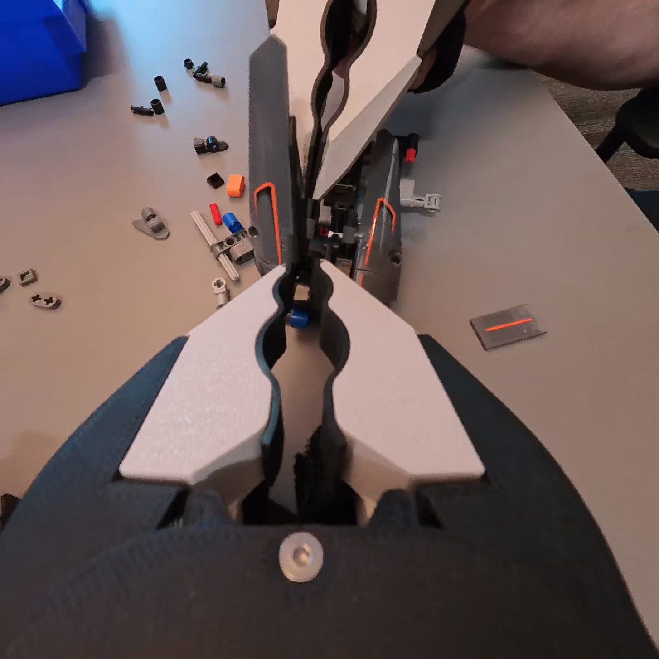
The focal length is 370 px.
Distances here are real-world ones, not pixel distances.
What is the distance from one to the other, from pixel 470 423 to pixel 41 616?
2.82 inches

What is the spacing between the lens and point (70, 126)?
242mm

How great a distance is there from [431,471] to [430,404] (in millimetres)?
15

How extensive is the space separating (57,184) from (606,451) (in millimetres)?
332

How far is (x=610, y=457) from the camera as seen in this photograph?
0.165m

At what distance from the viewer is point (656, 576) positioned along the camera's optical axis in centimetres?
14.9

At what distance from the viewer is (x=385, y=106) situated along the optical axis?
13.7 centimetres

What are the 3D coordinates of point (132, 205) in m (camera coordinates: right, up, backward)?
(-0.123, 0.078, -0.214)

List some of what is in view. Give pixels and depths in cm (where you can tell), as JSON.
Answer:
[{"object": "grey table", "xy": [631, 448], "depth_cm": 16.7}, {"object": "blue pin", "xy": [298, 318]}]

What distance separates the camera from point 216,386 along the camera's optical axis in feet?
0.261

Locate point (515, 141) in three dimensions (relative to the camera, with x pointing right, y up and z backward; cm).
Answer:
(12.2, 12.6, -24.2)

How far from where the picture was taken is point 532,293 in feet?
0.645

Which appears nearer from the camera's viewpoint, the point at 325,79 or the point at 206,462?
the point at 206,462

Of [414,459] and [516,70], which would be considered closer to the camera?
[414,459]

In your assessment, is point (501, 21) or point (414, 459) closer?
point (414, 459)

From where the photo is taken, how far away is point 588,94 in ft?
4.602

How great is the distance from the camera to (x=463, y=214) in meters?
0.217

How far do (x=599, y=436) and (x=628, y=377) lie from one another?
0.111 feet
